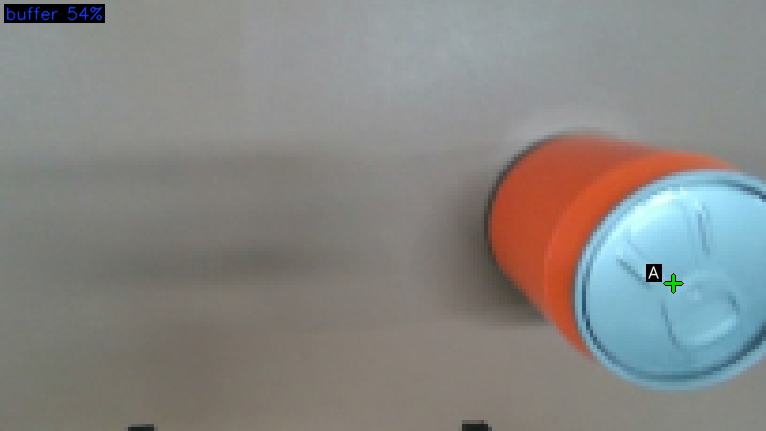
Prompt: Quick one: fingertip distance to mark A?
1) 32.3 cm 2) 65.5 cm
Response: 1

